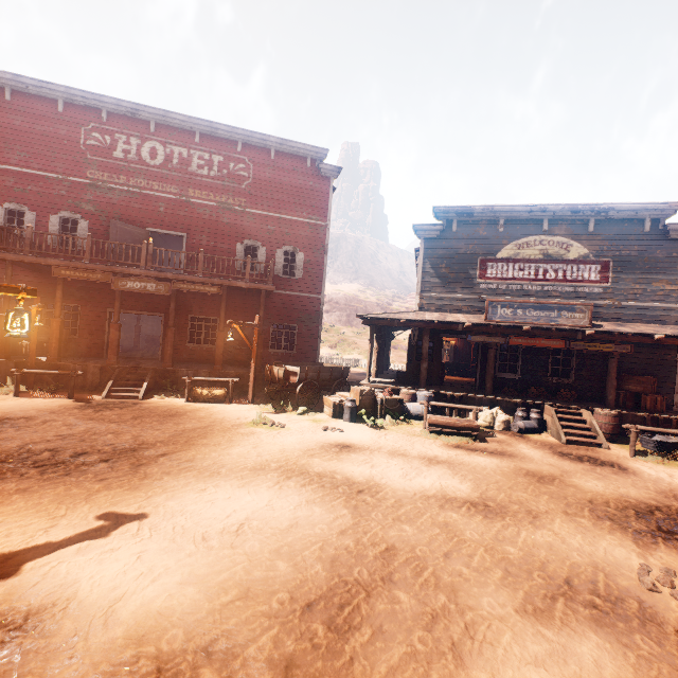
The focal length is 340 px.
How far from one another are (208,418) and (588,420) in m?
12.4

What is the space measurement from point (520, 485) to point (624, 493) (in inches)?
86.3

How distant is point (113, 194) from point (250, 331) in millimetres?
8852

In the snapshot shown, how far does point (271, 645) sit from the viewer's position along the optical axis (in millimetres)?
2924

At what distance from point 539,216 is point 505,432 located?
359 inches

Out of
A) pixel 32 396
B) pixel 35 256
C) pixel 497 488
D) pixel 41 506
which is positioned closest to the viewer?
pixel 41 506

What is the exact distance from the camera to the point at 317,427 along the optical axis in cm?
1033

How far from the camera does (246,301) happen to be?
57.6 feet

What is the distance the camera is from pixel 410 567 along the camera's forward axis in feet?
13.5

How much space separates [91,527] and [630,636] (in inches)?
245

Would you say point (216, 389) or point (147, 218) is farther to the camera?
point (147, 218)

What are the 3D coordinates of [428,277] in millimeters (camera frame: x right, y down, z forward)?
(4048, -2802, 15328)

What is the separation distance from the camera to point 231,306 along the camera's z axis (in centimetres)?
1734

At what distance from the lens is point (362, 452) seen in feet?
27.0

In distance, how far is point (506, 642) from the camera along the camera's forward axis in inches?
123

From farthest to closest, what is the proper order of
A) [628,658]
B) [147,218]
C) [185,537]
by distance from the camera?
[147,218] → [185,537] → [628,658]

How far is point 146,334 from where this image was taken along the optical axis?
88.5 ft

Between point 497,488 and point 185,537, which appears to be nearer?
point 185,537

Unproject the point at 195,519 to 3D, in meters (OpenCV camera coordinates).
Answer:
(-2.02, 2.54, 4.77)

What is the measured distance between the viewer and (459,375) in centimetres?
2116

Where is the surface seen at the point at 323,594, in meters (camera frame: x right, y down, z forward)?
(-0.16, 2.69, 3.57)

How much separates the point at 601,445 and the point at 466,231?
31.3 feet

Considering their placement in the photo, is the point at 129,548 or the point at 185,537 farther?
the point at 185,537
